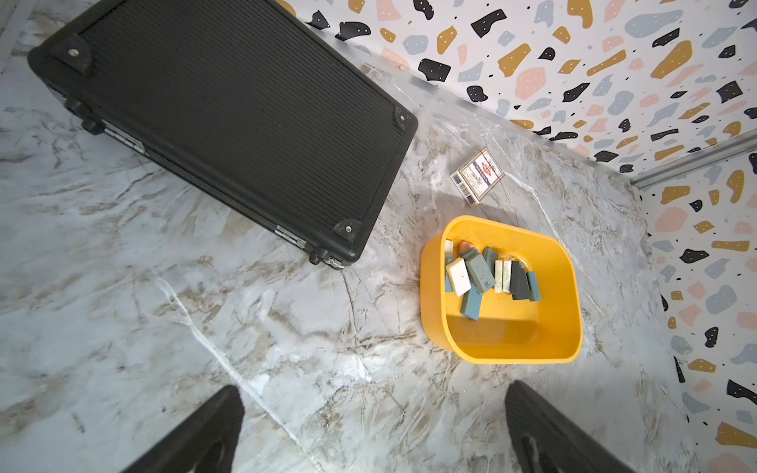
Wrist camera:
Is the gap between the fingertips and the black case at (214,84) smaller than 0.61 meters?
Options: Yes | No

Yes

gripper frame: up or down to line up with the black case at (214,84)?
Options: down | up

up

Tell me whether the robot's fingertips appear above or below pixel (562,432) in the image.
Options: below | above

above

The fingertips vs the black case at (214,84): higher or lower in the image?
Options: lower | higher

lower

